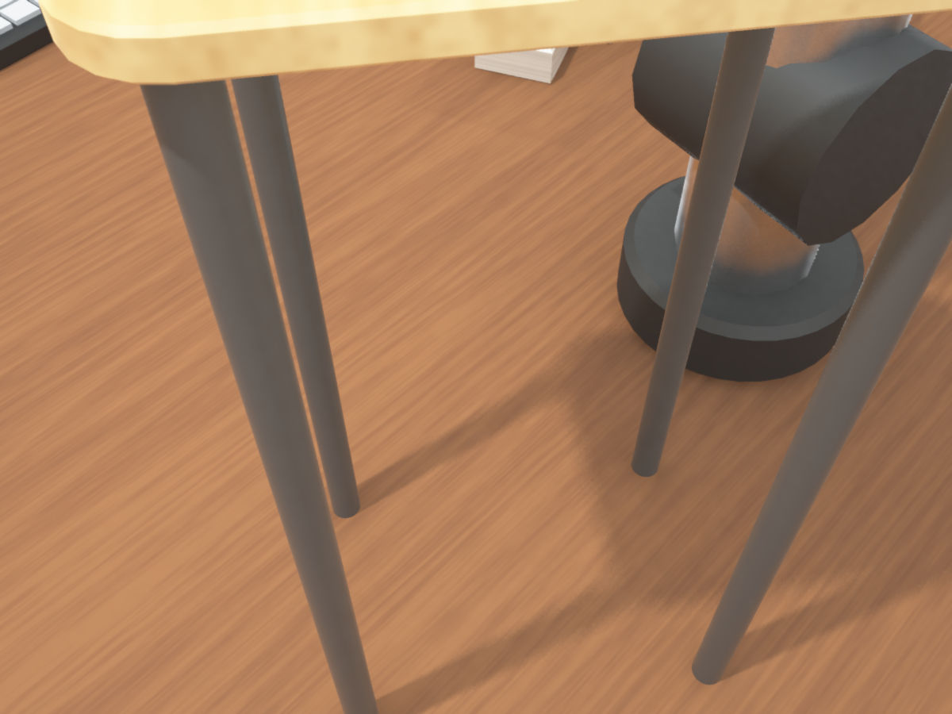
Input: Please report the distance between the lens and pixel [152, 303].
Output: 44.5 centimetres
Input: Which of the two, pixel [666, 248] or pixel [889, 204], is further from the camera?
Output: pixel [889, 204]
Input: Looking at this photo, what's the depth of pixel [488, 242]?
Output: 46.8 centimetres
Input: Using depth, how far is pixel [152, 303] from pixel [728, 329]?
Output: 25.2 centimetres
